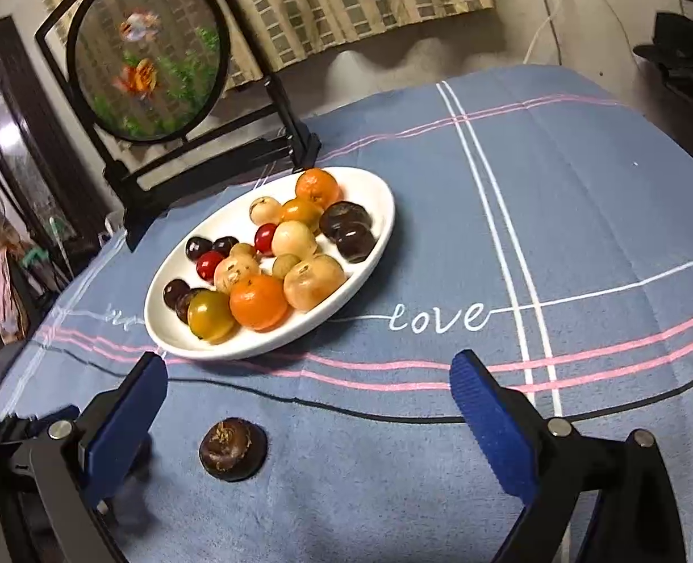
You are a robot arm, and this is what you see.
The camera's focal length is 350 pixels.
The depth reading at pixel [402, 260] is 10.5 inches.
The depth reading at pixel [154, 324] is 10.8 inches.
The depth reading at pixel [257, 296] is 9.6 inches.
